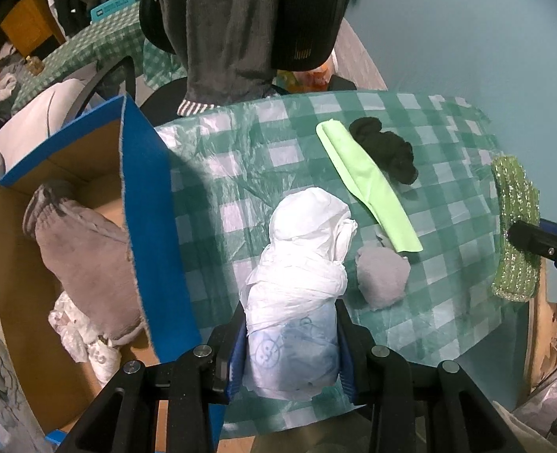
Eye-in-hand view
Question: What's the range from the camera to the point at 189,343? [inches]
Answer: 7.1 in

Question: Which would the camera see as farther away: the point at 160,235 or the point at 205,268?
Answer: the point at 205,268

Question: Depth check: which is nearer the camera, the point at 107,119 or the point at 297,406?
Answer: the point at 107,119

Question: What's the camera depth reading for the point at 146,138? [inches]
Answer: 7.4 in

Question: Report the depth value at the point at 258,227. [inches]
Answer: 9.7 in

